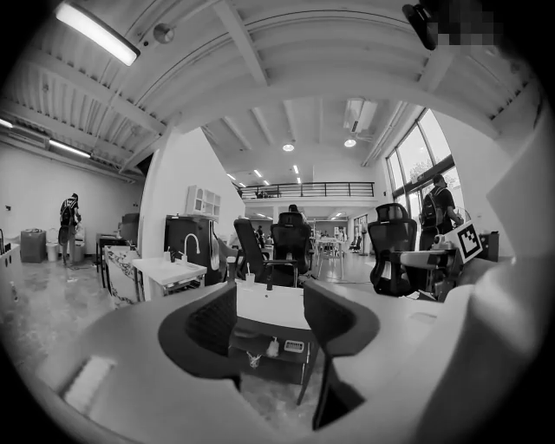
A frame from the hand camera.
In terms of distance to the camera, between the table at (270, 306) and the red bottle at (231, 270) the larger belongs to the red bottle.
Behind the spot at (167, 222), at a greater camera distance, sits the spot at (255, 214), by 6.32 m.
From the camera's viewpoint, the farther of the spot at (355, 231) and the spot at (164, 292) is the spot at (355, 231).
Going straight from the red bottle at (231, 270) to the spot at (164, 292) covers 0.56 m.
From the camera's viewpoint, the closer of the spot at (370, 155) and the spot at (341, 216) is the spot at (370, 155).
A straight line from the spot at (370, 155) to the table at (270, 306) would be 7.72 m long.
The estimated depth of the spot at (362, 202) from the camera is 6.13 m.
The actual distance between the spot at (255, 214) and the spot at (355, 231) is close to 6.01 m.
